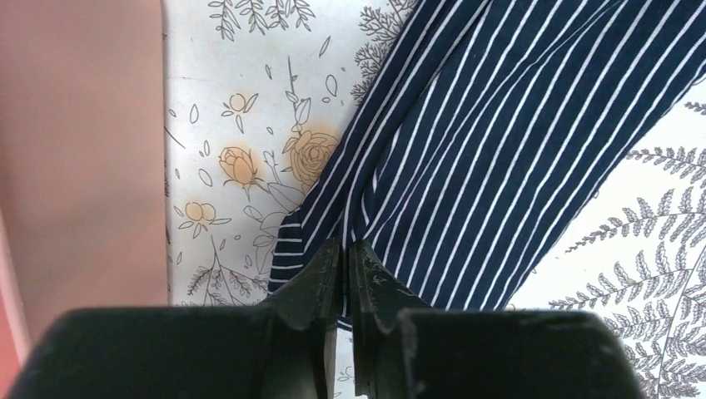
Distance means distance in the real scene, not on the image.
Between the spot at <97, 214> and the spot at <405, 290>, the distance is 4.7 inches.
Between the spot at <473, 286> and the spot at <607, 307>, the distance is 2.4 inches.
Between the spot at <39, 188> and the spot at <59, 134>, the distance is 0.7 inches.
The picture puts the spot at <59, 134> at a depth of 4.4 inches.
